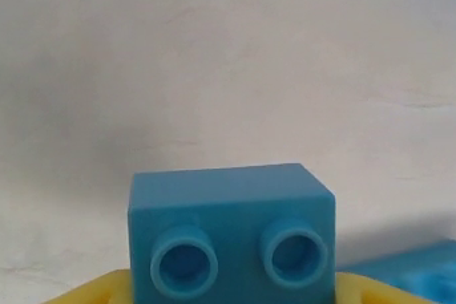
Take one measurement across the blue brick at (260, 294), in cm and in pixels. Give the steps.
Real span ≈ 2.9 cm
Endpoints: (133, 294), (333, 294)
Span in the image = 333 − 133 = 200 px
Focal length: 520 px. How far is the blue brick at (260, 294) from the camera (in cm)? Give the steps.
Distance = focal length × real span ÷ span in the image = 520 × 2.9 ÷ 200 = 7.5 cm
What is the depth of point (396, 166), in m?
0.189
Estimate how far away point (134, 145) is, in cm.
15.7
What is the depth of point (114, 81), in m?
0.155
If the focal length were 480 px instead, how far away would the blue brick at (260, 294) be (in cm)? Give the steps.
Distance = focal length × real span ÷ span in the image = 480 × 2.9 ÷ 200 = 7.0 cm
